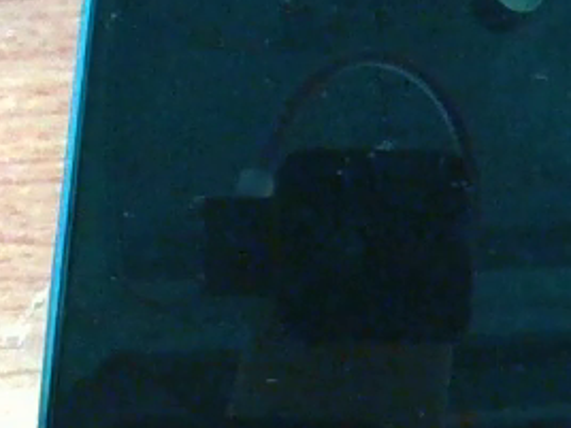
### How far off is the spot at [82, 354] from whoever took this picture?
9.1 centimeters.

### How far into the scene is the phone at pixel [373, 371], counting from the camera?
8.9 centimeters.

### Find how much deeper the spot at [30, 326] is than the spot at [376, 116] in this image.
5.7 centimeters.

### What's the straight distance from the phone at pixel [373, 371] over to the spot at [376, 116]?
2.8 centimeters.

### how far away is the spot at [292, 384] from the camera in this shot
9.0 centimeters.

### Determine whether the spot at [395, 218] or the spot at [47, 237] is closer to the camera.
The spot at [395, 218].

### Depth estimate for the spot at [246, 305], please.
9.1 centimeters.

